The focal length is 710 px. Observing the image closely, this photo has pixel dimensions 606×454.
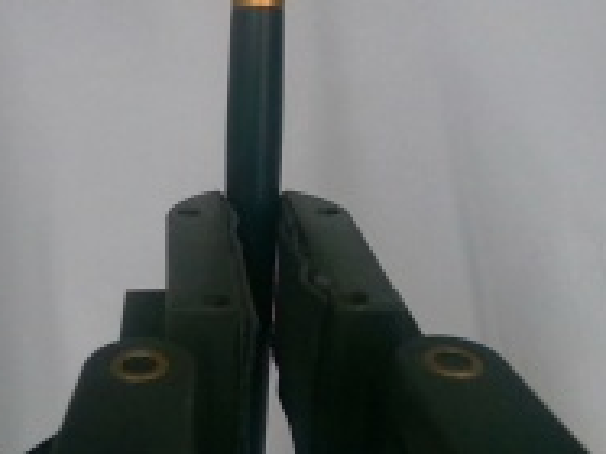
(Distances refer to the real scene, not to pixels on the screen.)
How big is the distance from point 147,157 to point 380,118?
0.076 meters

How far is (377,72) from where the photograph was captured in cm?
23.8

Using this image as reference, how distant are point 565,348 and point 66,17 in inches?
7.33

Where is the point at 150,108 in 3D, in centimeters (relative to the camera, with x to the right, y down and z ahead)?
(-4.9, -3.8, 21.8)

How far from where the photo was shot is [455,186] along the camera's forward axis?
0.233 metres

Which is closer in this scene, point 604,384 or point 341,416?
point 341,416

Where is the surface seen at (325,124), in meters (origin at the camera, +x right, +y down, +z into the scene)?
(0.006, -0.033, 0.229)

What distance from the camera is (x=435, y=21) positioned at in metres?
0.249

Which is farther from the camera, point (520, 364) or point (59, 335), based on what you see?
point (520, 364)

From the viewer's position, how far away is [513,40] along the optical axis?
25.2 centimetres

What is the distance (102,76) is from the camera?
0.218 m

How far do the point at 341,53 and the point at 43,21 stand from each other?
99 mm

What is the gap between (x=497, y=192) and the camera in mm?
235

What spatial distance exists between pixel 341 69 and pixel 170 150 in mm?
64

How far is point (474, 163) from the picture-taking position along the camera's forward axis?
0.236 m

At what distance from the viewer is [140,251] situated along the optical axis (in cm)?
20.5

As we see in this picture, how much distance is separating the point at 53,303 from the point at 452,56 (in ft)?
0.503

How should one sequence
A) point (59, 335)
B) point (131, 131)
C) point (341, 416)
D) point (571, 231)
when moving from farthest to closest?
point (571, 231) → point (131, 131) → point (59, 335) → point (341, 416)

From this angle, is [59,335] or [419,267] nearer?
[59,335]

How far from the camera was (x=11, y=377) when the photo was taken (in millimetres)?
188

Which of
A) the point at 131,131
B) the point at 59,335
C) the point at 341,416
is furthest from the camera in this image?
the point at 131,131

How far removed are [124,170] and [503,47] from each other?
0.136 meters

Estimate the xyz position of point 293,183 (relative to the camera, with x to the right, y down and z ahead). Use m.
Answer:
(-0.004, -0.014, 0.222)
